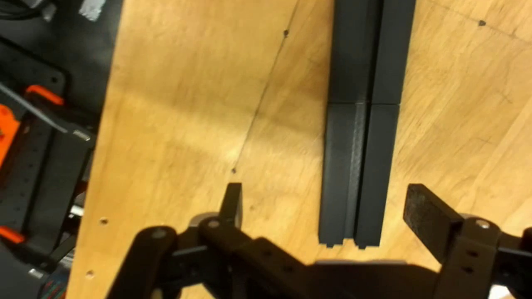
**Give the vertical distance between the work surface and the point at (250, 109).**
approximately 0.000 meters

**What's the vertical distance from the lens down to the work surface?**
approximately 0.292 meters

